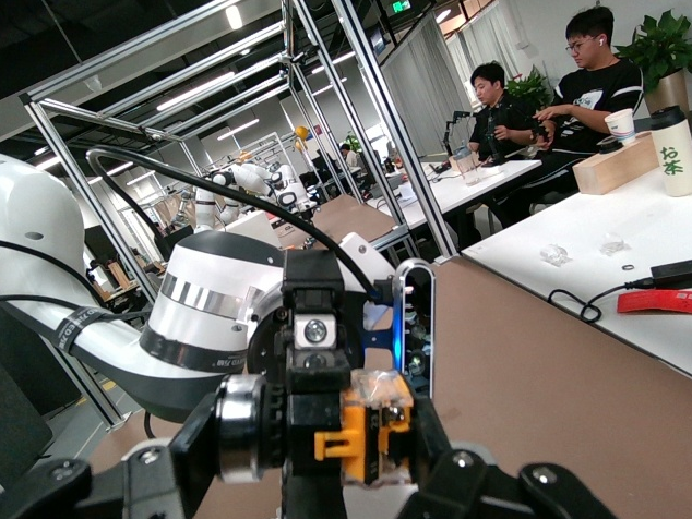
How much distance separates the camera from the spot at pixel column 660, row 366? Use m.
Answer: 0.562 metres
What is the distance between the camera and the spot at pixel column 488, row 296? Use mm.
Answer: 965 millimetres
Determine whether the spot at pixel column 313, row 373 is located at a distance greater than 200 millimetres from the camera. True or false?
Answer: False
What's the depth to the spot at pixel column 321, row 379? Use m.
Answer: 0.140 metres
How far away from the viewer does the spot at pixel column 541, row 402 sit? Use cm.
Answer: 60.1 centimetres
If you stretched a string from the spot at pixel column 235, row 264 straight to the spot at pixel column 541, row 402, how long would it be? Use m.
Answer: 0.500 metres
